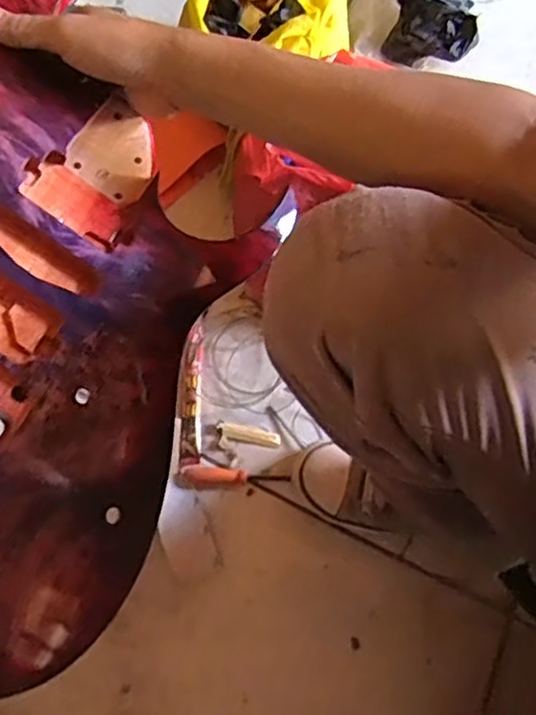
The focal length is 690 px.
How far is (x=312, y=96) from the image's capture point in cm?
39.6

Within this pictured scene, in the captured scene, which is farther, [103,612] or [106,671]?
[106,671]

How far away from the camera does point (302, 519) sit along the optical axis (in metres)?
0.72

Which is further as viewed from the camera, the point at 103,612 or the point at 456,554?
the point at 456,554

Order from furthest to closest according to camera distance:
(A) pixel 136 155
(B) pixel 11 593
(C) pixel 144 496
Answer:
(A) pixel 136 155, (C) pixel 144 496, (B) pixel 11 593

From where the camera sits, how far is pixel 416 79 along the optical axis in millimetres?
384

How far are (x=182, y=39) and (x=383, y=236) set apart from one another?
18.9 cm

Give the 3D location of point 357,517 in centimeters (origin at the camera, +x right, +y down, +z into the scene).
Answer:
(8.5, 14.6, 68.6)

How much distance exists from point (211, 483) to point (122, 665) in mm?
175

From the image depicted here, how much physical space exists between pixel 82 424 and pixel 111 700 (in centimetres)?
36.9

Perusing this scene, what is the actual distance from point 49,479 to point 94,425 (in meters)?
0.04

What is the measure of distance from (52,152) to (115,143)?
5.0cm

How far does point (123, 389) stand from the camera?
1.427 ft

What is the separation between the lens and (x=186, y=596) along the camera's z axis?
69.1cm

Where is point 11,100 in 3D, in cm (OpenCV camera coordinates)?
(-16.8, -16.8, 42.7)

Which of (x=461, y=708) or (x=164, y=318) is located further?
(x=461, y=708)

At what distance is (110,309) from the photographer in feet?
1.45

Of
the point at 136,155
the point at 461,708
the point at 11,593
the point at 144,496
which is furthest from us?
the point at 461,708

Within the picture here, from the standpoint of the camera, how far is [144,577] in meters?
0.70

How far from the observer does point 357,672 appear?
68.0 centimetres

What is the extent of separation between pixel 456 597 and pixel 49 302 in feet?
1.58

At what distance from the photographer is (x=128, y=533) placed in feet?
1.41

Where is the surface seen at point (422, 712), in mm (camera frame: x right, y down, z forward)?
(136, 306, 670)
